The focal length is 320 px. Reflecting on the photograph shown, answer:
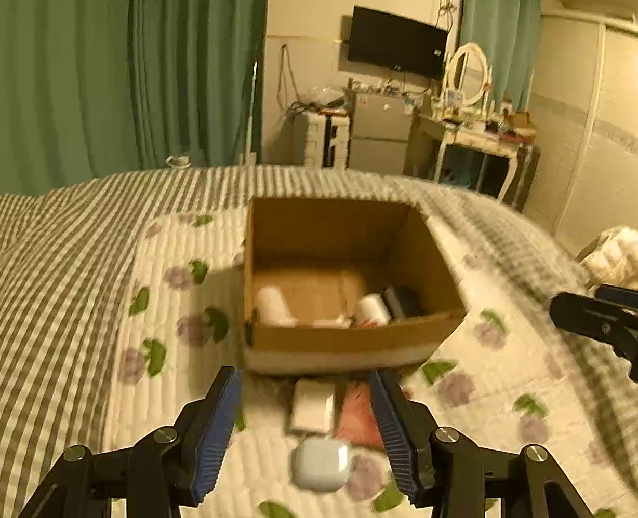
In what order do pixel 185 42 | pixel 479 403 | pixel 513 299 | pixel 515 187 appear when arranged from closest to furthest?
1. pixel 479 403
2. pixel 513 299
3. pixel 185 42
4. pixel 515 187

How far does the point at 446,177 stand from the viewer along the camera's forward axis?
2.21 meters

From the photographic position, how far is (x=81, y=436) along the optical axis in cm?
18.7

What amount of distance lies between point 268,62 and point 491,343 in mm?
2165

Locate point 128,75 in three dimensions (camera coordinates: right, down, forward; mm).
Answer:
(-1255, -1299, 1625)

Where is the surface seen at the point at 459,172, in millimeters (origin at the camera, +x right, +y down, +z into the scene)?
(1135, -724, 2357)

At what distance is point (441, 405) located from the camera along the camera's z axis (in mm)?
313

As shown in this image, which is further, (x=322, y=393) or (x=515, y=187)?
(x=515, y=187)

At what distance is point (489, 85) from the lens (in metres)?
2.02

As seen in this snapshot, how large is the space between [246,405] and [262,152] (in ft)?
7.09

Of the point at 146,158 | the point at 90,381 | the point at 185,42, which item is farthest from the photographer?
the point at 146,158

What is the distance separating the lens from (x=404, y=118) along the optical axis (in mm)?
1890

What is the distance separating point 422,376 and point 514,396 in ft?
0.40

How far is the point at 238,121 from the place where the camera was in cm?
209.0

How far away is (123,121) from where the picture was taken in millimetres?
1665

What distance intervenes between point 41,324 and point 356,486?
36.0 cm

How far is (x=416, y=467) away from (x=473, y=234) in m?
0.58

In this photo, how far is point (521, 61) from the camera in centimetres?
193.1

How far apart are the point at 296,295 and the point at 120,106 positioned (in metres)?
2.00

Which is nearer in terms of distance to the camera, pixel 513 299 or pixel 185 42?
pixel 513 299

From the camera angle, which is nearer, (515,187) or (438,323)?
(438,323)

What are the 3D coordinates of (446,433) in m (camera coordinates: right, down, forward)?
(0.035, 0.046, 0.072)

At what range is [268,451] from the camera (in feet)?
0.83
